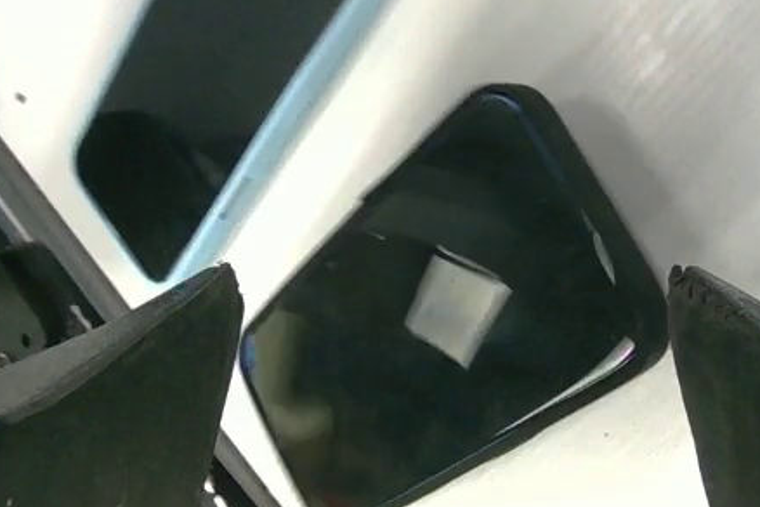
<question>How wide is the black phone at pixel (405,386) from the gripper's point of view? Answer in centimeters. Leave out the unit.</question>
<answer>8.1</answer>
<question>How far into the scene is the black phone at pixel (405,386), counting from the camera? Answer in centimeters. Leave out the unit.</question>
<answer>21.9</answer>
